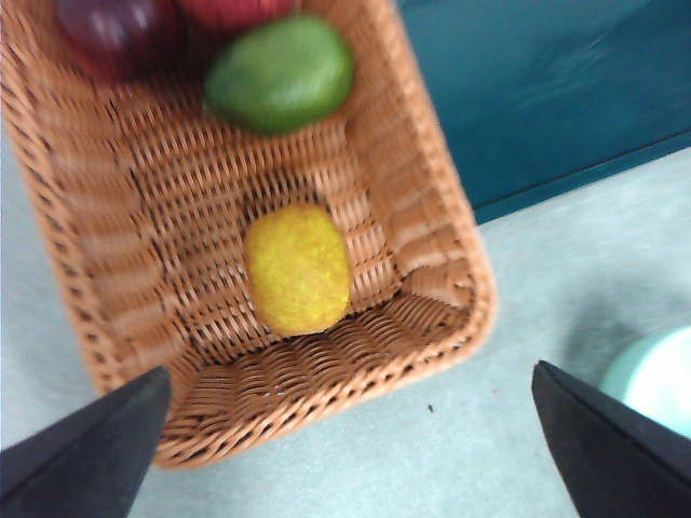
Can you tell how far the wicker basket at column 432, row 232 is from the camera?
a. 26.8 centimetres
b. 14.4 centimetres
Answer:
a. 26.8 centimetres
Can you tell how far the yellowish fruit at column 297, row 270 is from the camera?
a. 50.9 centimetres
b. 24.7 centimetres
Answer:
b. 24.7 centimetres
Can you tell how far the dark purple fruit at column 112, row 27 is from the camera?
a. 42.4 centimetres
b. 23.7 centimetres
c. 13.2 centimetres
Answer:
b. 23.7 centimetres
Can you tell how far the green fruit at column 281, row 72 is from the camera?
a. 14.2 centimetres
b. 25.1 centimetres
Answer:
b. 25.1 centimetres
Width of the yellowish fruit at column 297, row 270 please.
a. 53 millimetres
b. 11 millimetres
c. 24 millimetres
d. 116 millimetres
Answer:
a. 53 millimetres
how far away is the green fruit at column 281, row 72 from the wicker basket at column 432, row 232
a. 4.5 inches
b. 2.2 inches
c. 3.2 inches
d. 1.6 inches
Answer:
a. 4.5 inches
